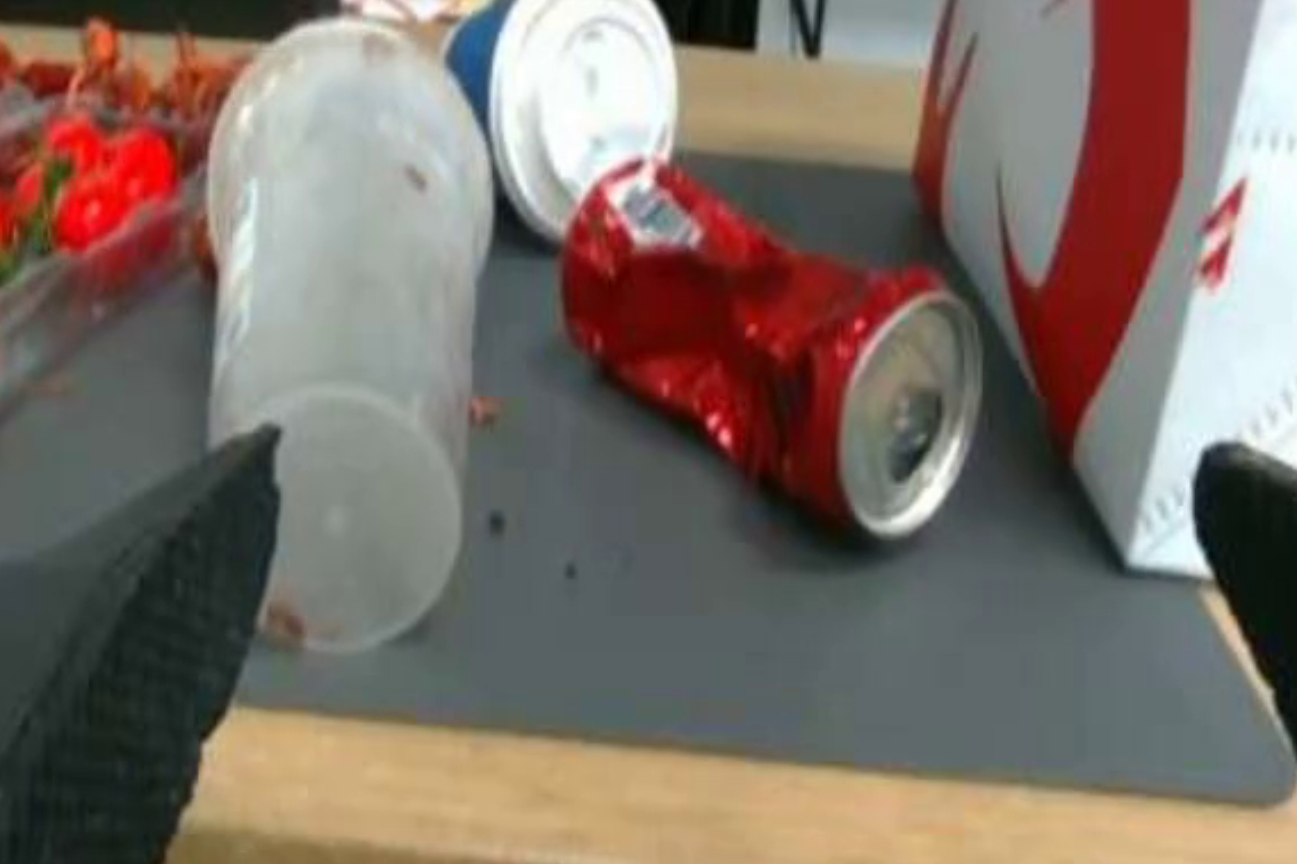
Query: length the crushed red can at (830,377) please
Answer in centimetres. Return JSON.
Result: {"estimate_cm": 14.1}
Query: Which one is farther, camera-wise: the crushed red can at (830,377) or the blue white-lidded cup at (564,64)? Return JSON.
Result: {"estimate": "blue white-lidded cup"}
